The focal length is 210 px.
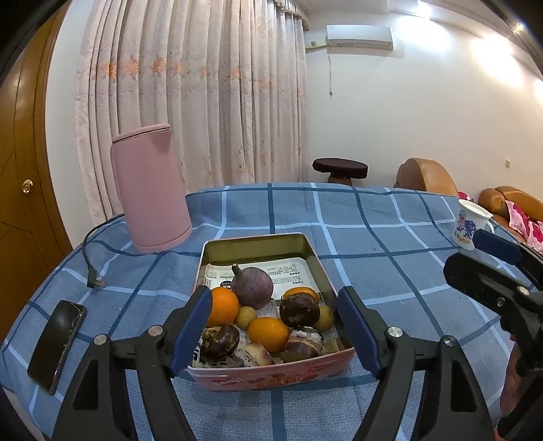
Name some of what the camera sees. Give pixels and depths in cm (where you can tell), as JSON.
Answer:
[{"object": "pink kettle", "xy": [149, 187], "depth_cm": 30.5}, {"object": "pink tin box", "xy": [272, 375], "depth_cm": 13.7}, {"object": "purple round fruit", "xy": [253, 287], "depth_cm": 22.0}, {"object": "black phone", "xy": [56, 344]}]

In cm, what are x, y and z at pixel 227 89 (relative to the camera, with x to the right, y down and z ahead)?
(-32.3, -102.3, 119.3)

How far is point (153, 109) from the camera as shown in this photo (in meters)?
0.779

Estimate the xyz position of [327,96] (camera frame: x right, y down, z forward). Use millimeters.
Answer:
(680, -1725, 2152)

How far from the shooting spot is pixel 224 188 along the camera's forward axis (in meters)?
0.482

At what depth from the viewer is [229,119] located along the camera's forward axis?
4.158 ft

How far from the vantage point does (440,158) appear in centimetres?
180.5

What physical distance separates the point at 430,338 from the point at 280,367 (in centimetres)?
19.0

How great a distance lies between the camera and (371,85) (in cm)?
183.1

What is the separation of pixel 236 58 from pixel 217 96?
32.8 cm

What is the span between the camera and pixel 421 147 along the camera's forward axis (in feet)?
6.214

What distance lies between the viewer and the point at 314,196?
468mm

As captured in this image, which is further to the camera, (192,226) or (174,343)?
(192,226)

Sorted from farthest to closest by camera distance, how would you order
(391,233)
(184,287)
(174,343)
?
(391,233), (184,287), (174,343)

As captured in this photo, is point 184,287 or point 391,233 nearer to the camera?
point 184,287

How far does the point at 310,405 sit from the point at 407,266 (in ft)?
0.894

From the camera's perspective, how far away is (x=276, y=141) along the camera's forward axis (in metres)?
1.944

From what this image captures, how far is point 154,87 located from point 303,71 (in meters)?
1.940
